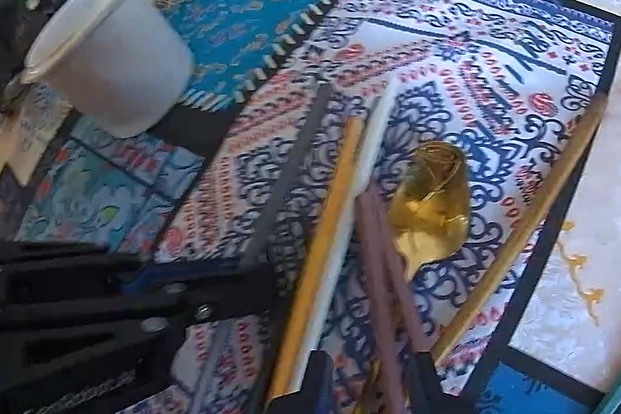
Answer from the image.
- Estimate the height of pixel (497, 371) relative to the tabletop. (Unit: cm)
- It's 0.0 cm up.
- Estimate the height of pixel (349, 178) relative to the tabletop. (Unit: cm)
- Its height is 1.6 cm.
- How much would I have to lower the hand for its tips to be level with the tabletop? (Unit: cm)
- The drop is 2.0 cm.
